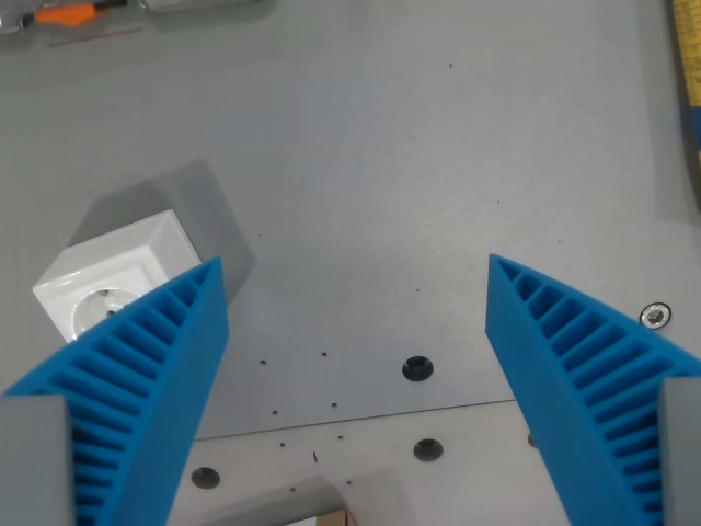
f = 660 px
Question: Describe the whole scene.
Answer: Two blue ribbed gripper fingers reach in from the lower corners over a grey work surface with several dark holes in it. A white power socket sits on the left, and a yellow and blue object is partly visible at the upper right. Part of something with an orange piece shows at the top left.

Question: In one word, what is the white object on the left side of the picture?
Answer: Socket

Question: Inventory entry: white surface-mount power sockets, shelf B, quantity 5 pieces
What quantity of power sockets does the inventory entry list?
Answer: 5 pieces

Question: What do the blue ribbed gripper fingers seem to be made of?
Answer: They seem to be made of a flexible plastic or rubber.

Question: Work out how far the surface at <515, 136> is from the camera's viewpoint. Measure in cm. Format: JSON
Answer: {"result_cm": 32.7}

